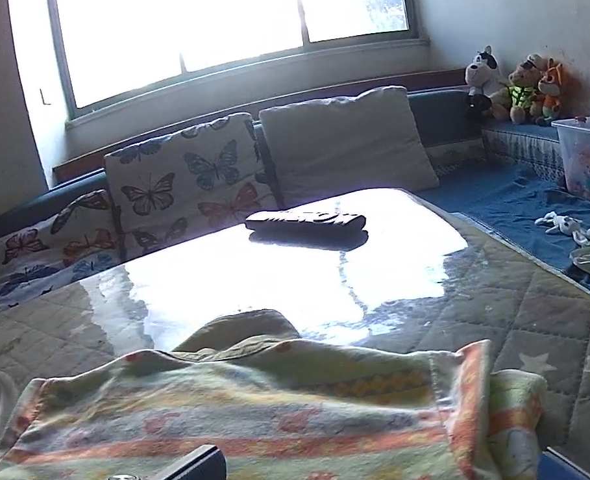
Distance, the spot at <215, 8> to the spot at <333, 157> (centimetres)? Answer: 140.8 cm
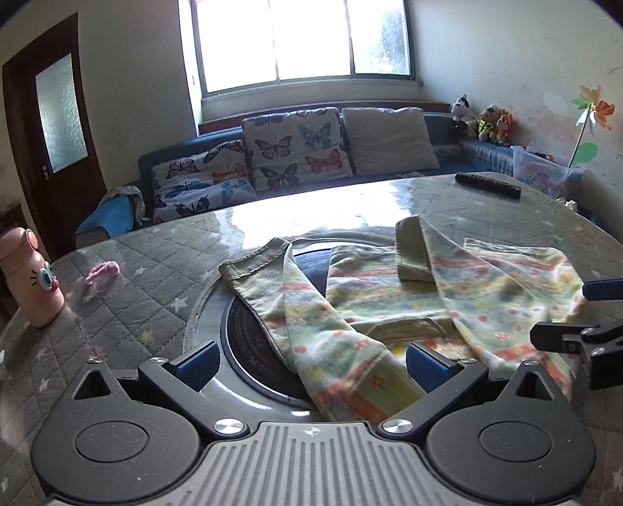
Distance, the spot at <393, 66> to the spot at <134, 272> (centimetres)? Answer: 299.3 cm
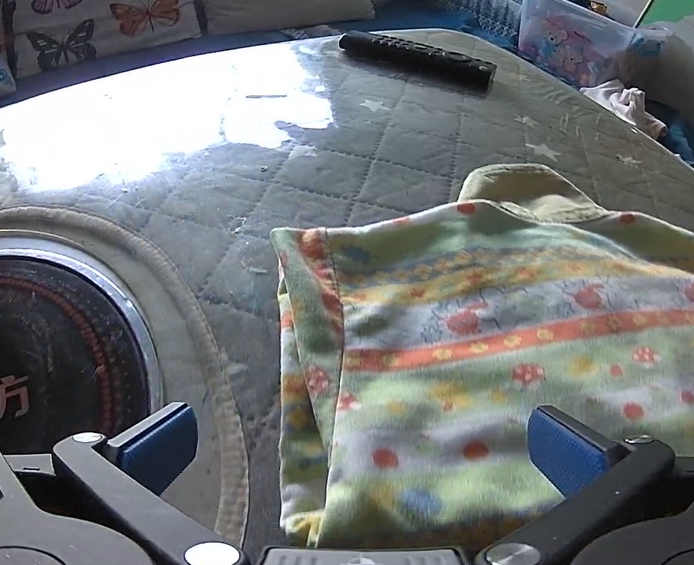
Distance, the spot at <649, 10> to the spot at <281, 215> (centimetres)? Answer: 134.2 cm
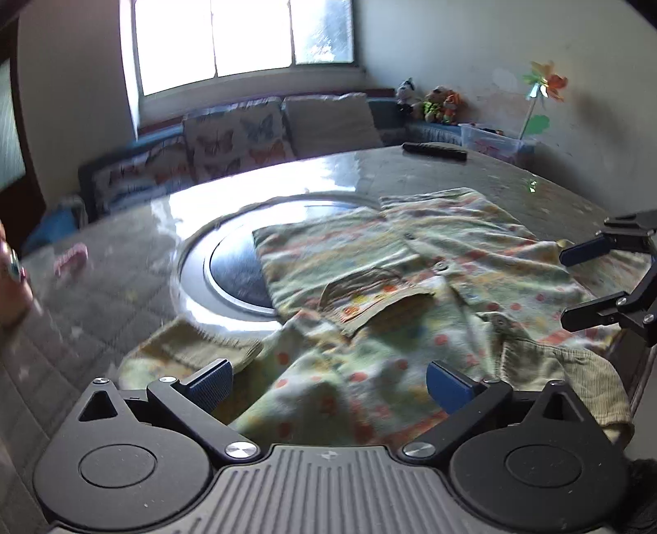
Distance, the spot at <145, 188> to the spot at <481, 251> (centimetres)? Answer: 169.3 cm
